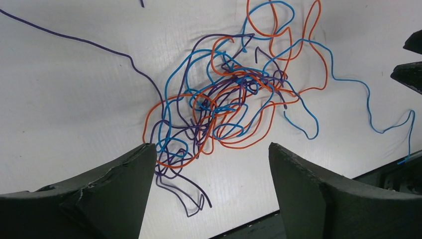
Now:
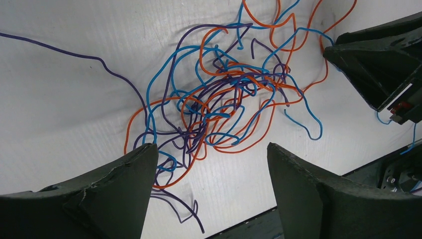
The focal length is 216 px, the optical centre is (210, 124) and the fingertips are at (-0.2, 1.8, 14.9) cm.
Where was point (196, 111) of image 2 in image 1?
[205, 108]
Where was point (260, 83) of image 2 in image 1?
[262, 82]
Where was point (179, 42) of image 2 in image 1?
[193, 48]
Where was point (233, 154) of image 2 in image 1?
[238, 149]
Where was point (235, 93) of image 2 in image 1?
[240, 92]
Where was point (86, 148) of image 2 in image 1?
[108, 137]
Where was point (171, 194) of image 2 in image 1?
[179, 188]
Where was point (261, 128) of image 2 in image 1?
[262, 128]
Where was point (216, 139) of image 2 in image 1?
[224, 133]
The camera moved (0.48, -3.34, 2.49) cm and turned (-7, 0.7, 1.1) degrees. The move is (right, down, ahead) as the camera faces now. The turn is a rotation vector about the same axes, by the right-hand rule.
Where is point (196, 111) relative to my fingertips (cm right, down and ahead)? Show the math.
In image 1: (205, 108)
Lens distortion: small
Corrected for the turn = (205, 108) rotated by (7, -0.7, -1.1) degrees = (202, 81)
Disparity in y = 81 − 111 = -30 px
Pixels from centre = 81 − 124 = -43 px
Depth = (focal length × move down − pixels from centre × move ahead) / disparity = (216 × (-3.34) − (-43) × 2.49) / (-30) = (-721.44 − (-107.07)) / (-30) = -614.37 / (-30) = 20.5 cm
Right of the camera = (x − centre x) × depth / focal length = (196 − 210) × 20.5 / 216 = -1.3 cm
Down from the camera = (y − centre y) × depth / focal length = (111 − 124) × 20.5 / 216 = -1.2 cm
Offset = (right, down, depth) − fingertips = (-1.3, -1.2, 20.5) − (-0.2, 1.8, 14.9) = (-1.1, -3.0, 5.6) cm
Is that point where the fingertips would close? no
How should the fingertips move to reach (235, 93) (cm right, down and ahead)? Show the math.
In image 1: (240, 92)
Lens distortion: small
Corrected for the turn = (240, 92) rotated by (7, -0.7, -1.1) degrees = (237, 64)
Disparity in y = 64 − 93 = -29 px
Pixels from centre = 64 − 124 = -60 px
Depth = (focal length × move down − pixels from centre × move ahead) / disparity = (216 × (-3.34) − (-60) × 2.49) / (-29) = (-721.44 − (-149.4)) / (-29) = -572.04 / (-29) = 19.7 cm
Right of the camera = (x − centre x) × depth / focal length = (235 − 210) × 19.7 / 216 = 2.3 cm
Down from the camera = (y − centre y) × depth / focal length = (93 − 124) × 19.7 / 216 = -2.8 cm
Offset = (right, down, depth) − fingertips = (2.3, -2.8, 19.7) − (-0.2, 1.8, 14.9) = (2.5, -4.6, 4.8) cm
Is that point where the fingertips would close? no
